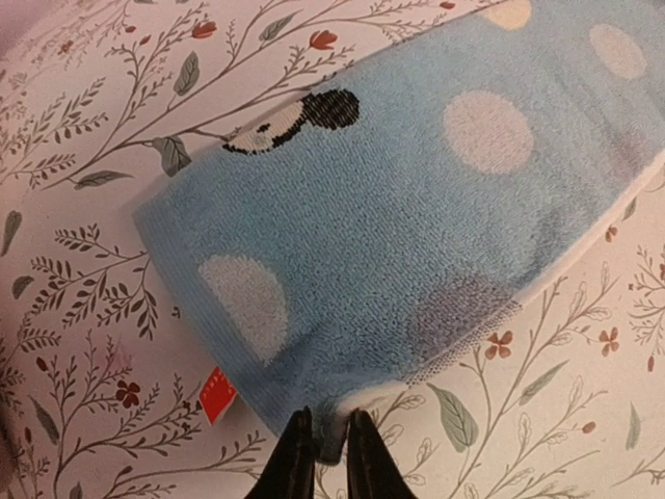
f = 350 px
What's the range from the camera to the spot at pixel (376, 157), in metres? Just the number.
0.147
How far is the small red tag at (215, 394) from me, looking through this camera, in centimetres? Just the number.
13.5
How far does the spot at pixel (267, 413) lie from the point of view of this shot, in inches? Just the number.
5.1
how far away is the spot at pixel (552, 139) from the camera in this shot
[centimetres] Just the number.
14.3
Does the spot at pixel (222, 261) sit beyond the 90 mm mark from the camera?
Yes.
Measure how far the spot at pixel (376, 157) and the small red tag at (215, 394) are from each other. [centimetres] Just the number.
12.2
